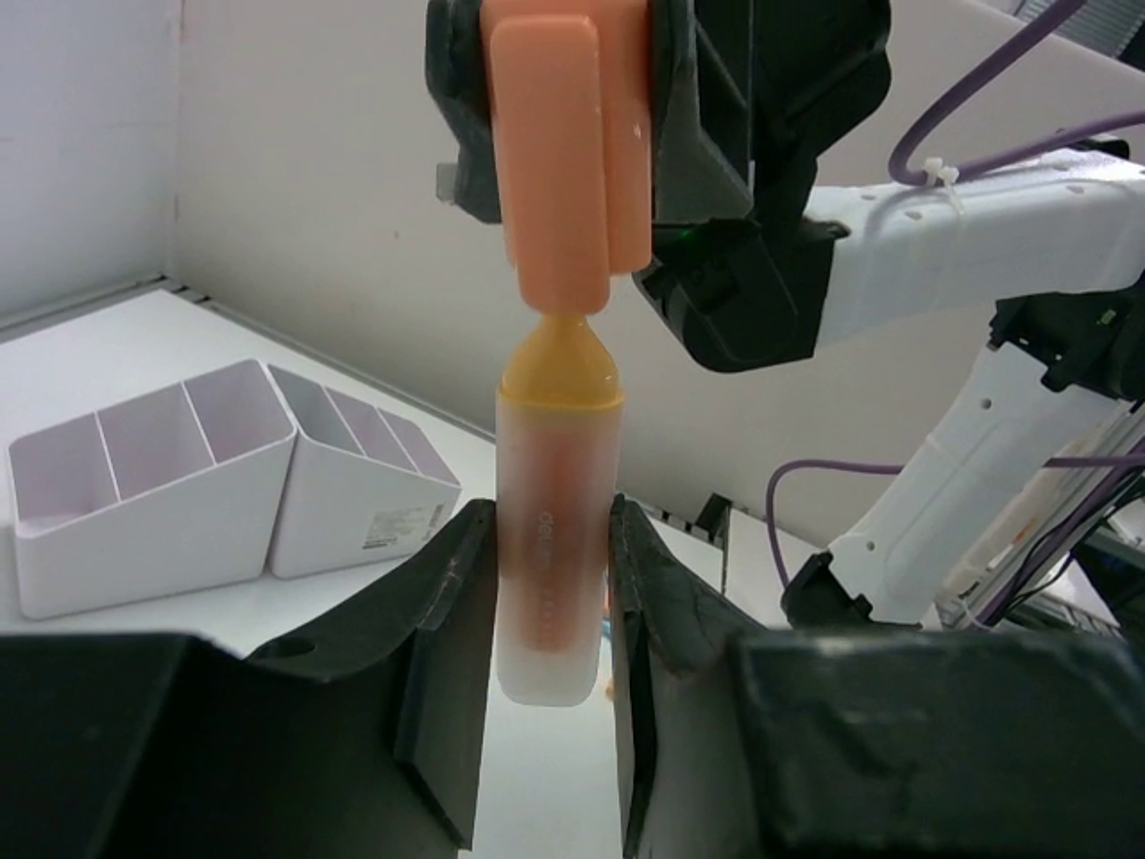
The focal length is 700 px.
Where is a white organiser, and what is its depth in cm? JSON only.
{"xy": [149, 496], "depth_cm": 40.8}
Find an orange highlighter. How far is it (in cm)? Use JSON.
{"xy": [566, 61], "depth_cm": 9.0}
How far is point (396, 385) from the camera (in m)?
0.871
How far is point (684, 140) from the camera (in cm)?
11.9
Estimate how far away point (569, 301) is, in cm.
10.9
